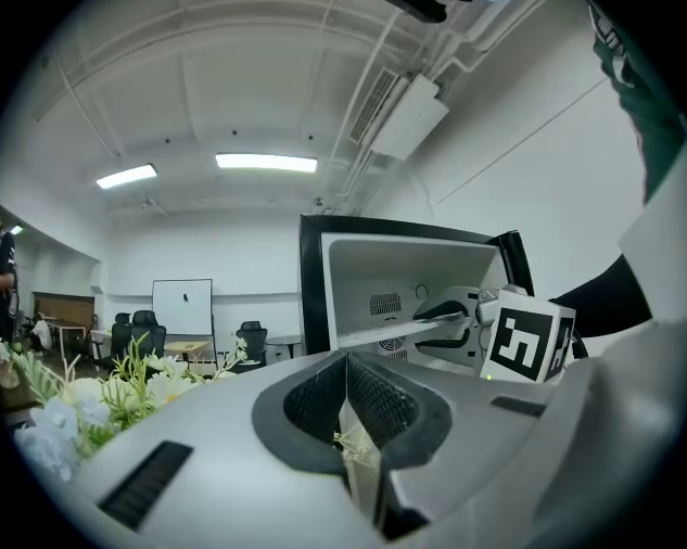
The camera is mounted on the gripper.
Tell me: the fridge near 352,251 or pixel 341,329, which is nearer the camera?

the fridge near 352,251

When you look at this photo, can you tell me which of the two, pixel 331,123 or pixel 350,140, is positioned farther away from the camera that took it?

pixel 350,140

Say the depth of pixel 321,165. Roughly is fine. Spell it out.

two hundred thirty-three centimetres

Compare the depth of pixel 407,343 and pixel 214,182. Which is farther?

pixel 214,182

